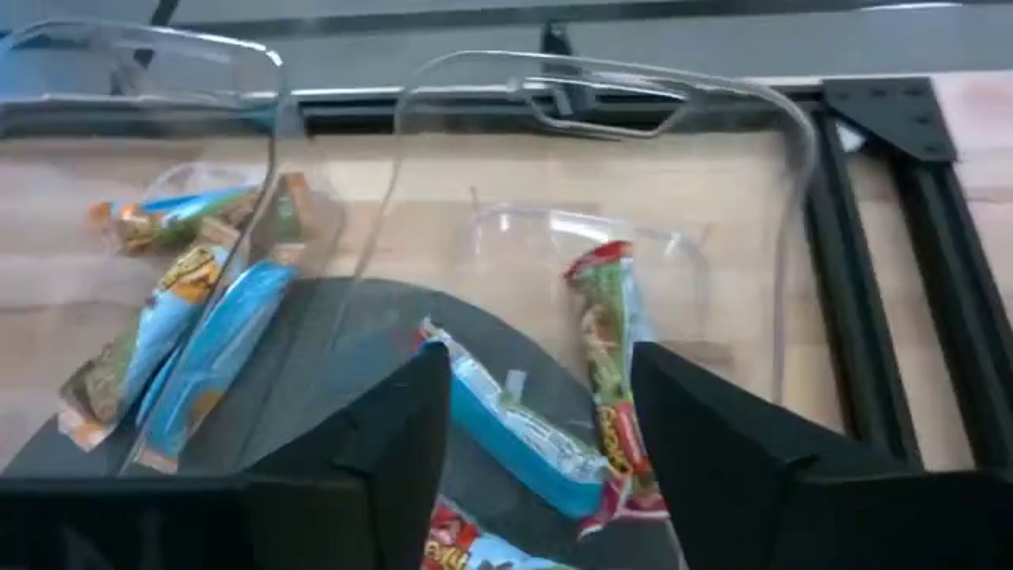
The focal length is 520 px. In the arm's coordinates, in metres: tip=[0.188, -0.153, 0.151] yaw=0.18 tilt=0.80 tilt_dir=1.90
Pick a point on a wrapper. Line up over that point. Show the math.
Wrapper: at (599, 277)
Spot straight below the gripper: (572, 447)
Error right in the picture ~ 0.017 m
Error up in the picture ~ 0.084 m
Picture right, in the arm's axes = (cos(yaw), sin(yaw)) = (cos(0.18), sin(0.18)) = (0.984, 0.179)
Picture up, in the arm's axes = (-sin(yaw), cos(yaw)) = (-0.179, 0.984)
Move = error right * picture right + error up * picture up = 0.017 * (0.984, 0.179) + 0.084 * (-0.179, 0.984) = (0.002, 0.086) m
New position = tip + move = (0.188, -0.153) + (0.002, 0.086) = (0.190, -0.067) m
Length of the move = sqrt(0.002**2 + 0.086**2) = 0.086 m
Lined up before moving (within 0.02 m)? 0.086 >= 0.02, so no
